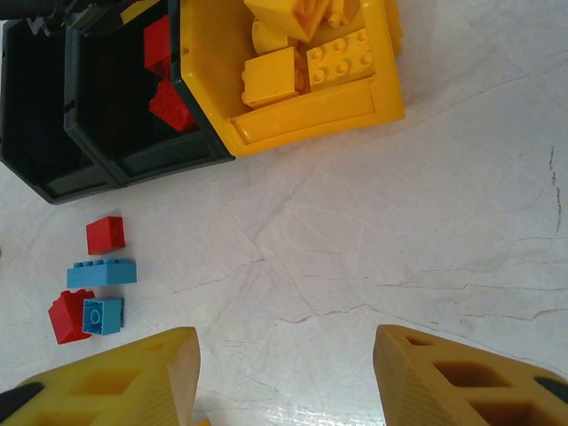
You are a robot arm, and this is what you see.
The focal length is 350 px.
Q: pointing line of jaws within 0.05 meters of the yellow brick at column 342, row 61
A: No
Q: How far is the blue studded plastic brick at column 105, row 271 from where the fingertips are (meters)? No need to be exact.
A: About 0.27 meters
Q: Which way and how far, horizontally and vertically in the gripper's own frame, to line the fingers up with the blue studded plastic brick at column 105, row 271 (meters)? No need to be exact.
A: Left 0.16 meters and down 0.11 meters
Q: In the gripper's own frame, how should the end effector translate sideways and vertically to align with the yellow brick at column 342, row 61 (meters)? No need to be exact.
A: Right 0.04 meters and up 0.06 meters
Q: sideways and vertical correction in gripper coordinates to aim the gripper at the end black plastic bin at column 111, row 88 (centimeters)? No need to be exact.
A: Left 15 centimeters and up 4 centimeters
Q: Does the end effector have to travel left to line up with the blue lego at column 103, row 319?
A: Yes
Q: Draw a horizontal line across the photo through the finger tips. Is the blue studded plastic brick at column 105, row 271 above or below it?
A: Above
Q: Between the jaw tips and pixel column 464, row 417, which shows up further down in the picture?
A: Pixel column 464, row 417
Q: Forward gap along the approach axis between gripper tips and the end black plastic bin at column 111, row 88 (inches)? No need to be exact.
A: About 10 inches
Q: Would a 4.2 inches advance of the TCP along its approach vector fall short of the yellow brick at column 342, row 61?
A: Yes
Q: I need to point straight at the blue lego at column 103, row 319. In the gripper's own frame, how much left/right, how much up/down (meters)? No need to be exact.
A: Left 0.17 meters and down 0.16 meters
